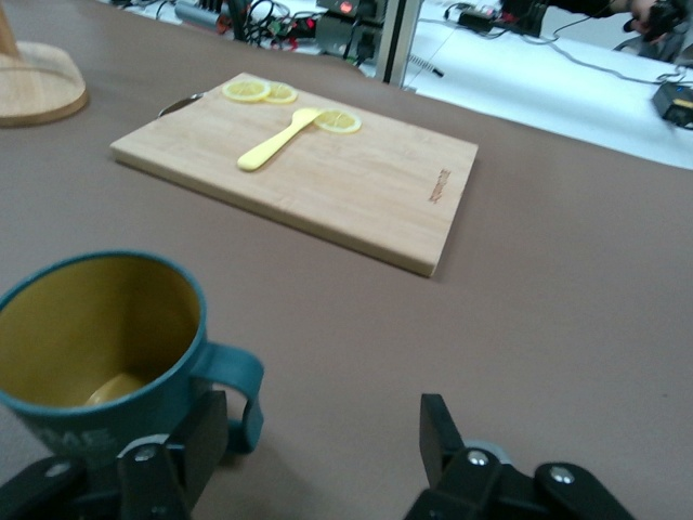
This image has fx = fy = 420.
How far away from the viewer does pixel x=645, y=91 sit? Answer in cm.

87.0

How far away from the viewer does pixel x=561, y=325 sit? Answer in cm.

33.7

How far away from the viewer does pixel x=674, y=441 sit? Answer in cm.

27.5

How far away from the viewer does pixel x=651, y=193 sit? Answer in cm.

52.4

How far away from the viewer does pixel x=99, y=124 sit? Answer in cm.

45.5

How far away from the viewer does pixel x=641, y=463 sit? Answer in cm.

26.1

